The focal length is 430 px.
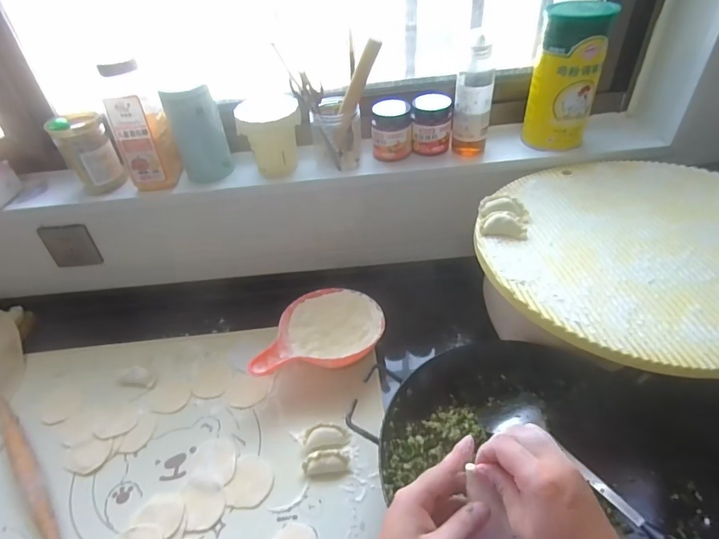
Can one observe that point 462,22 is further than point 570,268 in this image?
Yes

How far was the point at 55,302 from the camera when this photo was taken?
2.710 feet

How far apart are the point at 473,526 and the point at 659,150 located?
29.83 inches

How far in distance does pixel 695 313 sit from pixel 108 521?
757mm

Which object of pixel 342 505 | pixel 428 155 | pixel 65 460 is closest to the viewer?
pixel 342 505

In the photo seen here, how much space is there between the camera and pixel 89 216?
773 mm

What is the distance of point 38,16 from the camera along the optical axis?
73.9 centimetres

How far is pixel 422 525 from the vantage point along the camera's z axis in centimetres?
32.5

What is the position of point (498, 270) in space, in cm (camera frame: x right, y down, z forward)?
(17.6, 0.2, 56.5)

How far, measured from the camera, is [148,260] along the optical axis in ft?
2.71

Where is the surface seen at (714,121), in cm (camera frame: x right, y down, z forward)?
(58.6, -24.5, 74.5)

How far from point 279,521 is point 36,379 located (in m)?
0.53

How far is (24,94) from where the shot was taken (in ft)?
2.43

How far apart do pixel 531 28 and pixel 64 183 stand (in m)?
0.91

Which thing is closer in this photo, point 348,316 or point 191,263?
point 348,316

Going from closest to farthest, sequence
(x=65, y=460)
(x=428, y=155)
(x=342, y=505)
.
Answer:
(x=342, y=505), (x=65, y=460), (x=428, y=155)

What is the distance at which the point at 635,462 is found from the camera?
529 mm

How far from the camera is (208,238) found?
850 mm

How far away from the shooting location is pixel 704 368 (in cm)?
44.9

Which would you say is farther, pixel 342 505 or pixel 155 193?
pixel 155 193

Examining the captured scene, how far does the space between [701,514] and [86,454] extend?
0.76m

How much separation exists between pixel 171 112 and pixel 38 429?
0.54 m

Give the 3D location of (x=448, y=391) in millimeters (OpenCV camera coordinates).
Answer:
(124, 172, 618)
